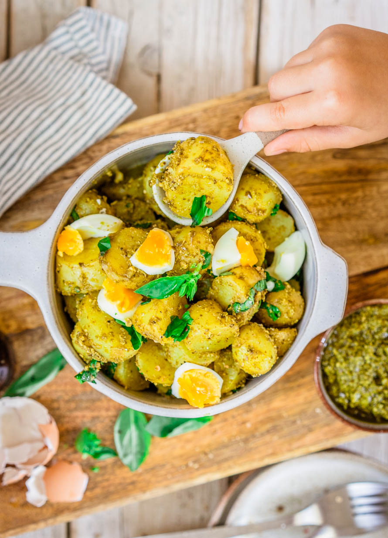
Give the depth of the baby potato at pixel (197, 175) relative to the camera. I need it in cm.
49.0cm
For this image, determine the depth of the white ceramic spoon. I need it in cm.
52.2cm
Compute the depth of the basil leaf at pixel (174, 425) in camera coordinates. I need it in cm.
61.7cm
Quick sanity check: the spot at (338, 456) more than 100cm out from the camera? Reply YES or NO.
NO
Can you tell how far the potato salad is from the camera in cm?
48.9cm
